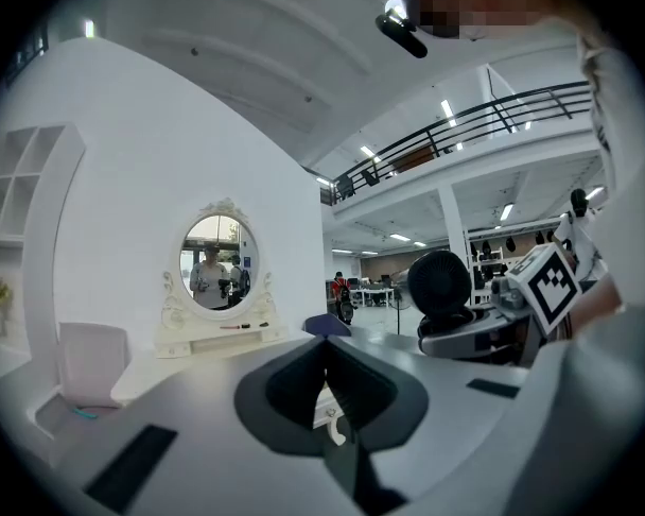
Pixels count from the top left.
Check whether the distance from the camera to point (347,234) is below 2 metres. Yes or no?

No

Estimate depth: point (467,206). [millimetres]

2580 millimetres

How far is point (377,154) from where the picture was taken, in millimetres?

2951 millimetres

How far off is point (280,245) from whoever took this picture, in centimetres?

108.1 centimetres

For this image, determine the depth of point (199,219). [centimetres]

74.1 centimetres

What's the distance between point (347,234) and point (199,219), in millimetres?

3992 millimetres

